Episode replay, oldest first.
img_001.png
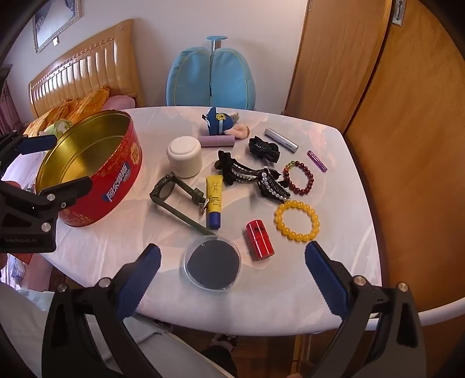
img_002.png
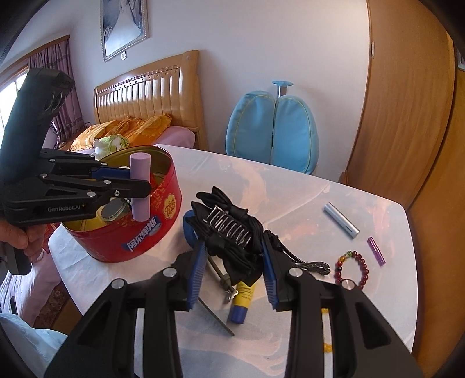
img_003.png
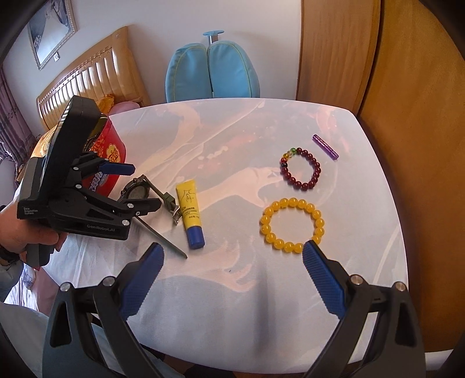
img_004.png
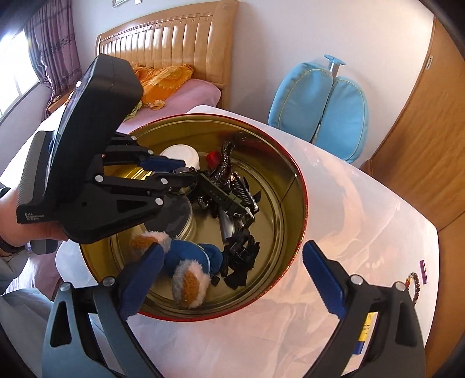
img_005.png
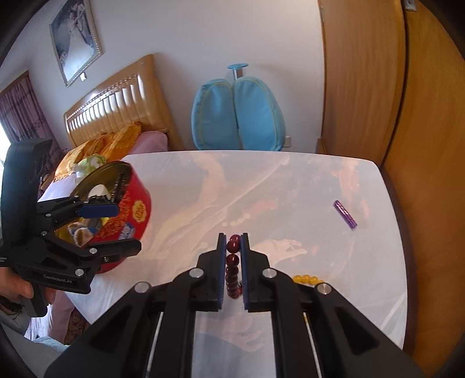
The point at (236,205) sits 32.2 cm from the camera.
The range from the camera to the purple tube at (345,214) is 25.5 cm.
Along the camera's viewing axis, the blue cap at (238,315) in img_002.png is 17.6 cm out.
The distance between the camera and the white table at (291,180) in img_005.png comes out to 33.7 cm.
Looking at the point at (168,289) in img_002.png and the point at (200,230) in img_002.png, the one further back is the point at (200,230) in img_002.png.
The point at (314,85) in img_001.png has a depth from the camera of 62.6 cm.
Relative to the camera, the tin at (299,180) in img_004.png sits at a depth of 19.3 cm.
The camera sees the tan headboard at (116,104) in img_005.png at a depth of 109.9 cm.
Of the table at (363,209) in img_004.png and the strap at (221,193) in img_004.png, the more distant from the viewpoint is the table.
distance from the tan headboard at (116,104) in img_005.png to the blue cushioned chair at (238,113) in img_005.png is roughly 111.7 cm
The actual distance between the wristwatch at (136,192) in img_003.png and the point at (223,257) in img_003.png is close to 14.7 cm.
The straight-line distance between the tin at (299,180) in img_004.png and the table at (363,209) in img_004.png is 19.0 cm.
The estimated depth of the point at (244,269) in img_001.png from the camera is 23.1 cm.
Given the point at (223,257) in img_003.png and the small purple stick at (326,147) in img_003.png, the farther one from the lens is the small purple stick at (326,147) in img_003.png.
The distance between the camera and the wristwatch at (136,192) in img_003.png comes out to 22.1 cm.
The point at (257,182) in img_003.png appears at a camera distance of 24.3 cm.
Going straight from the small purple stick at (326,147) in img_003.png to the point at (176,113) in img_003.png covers 32.9 cm.
